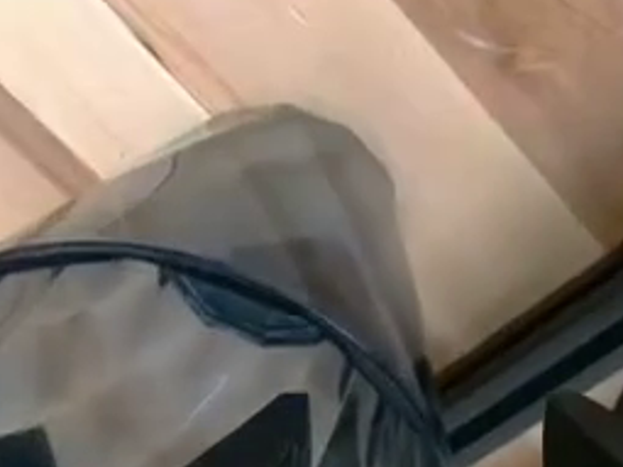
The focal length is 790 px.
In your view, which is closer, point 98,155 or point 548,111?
point 548,111

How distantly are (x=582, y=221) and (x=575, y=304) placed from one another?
22mm

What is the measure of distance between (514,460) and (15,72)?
17.9 centimetres

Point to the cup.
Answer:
(128,433)

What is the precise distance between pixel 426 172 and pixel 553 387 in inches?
2.66

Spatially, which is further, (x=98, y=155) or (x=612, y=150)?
(x=98, y=155)

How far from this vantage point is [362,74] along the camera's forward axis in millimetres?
203

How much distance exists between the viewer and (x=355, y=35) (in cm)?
19.9

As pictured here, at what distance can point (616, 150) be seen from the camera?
0.649 feet

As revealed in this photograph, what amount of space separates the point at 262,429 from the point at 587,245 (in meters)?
0.146

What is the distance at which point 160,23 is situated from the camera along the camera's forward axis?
0.681ft

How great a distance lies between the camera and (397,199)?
214 millimetres

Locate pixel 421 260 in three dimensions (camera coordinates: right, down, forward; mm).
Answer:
(31, 8, 220)

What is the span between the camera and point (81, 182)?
230 mm

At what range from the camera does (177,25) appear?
0.207 metres

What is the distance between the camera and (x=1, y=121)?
0.746ft

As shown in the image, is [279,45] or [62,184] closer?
[279,45]

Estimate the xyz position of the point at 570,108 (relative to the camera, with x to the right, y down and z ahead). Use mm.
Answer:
(65, -31, 196)
